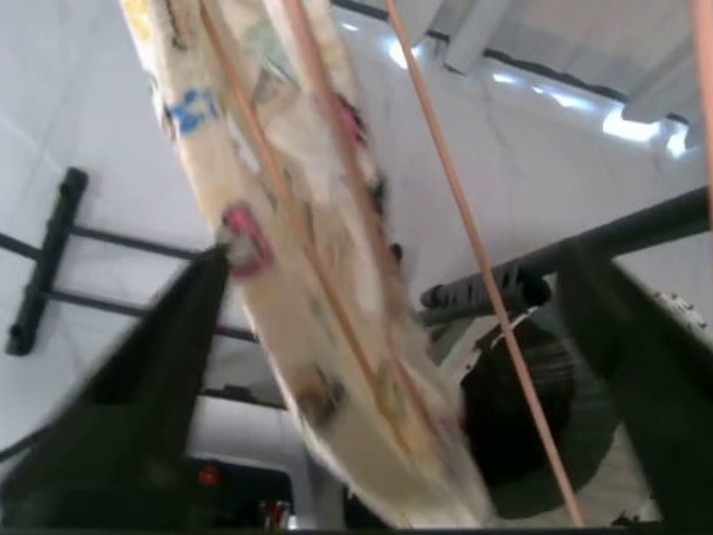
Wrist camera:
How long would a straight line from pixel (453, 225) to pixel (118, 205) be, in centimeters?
77.5cm.
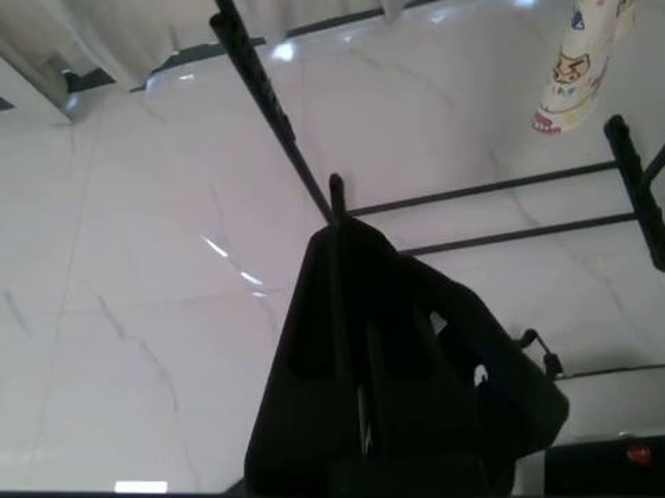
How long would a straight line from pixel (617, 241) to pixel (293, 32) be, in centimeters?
117.5cm.
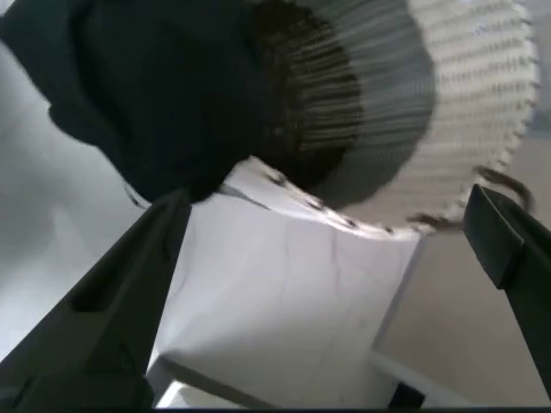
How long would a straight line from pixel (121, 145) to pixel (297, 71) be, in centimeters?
59.6cm.
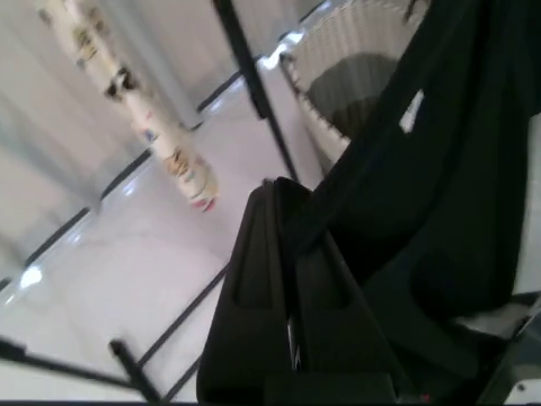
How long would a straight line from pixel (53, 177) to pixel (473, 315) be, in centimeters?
141.0cm.
